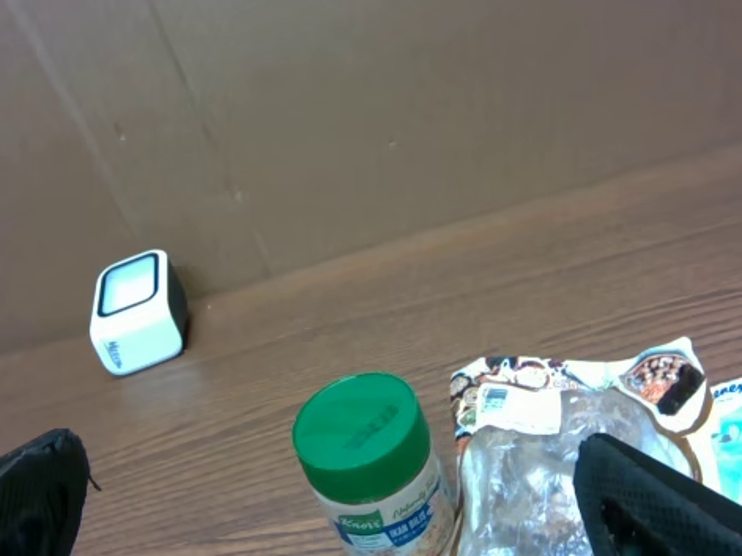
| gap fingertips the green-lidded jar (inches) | 6.0 |
